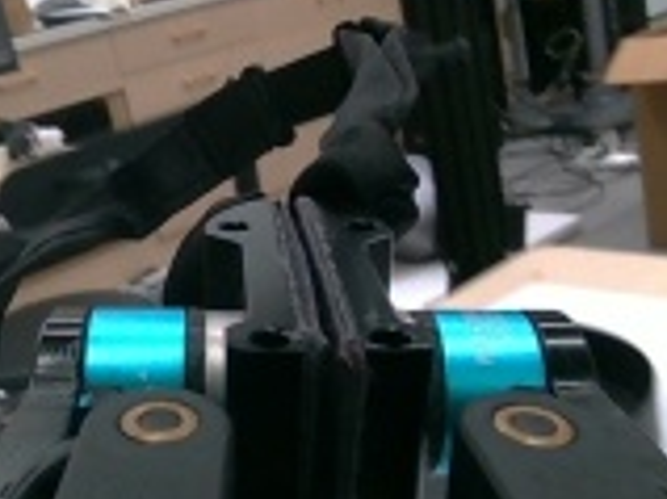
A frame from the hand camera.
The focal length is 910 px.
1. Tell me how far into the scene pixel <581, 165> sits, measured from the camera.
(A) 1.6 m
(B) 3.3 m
B
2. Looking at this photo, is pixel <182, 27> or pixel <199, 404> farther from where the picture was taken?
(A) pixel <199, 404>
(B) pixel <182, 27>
B
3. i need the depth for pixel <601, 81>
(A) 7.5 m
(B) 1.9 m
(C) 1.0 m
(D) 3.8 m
D
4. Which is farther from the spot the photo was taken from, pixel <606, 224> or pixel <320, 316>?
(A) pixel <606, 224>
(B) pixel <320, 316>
A
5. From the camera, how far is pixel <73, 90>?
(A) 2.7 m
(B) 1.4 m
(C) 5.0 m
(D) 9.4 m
A
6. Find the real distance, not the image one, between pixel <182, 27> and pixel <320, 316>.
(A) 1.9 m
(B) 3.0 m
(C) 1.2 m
B
